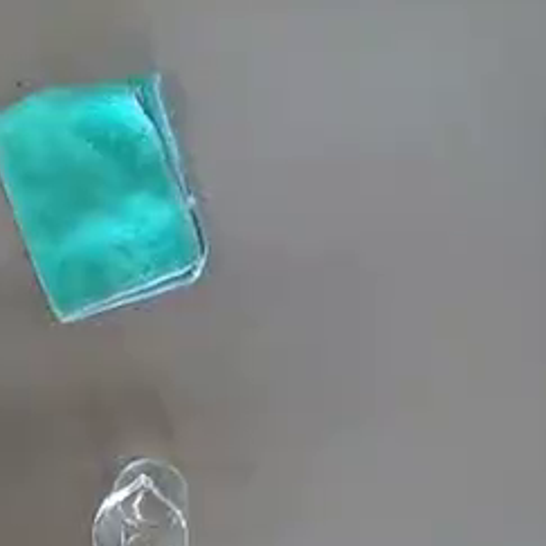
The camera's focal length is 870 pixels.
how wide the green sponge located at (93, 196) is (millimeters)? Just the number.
118
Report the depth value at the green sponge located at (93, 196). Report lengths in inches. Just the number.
22.6
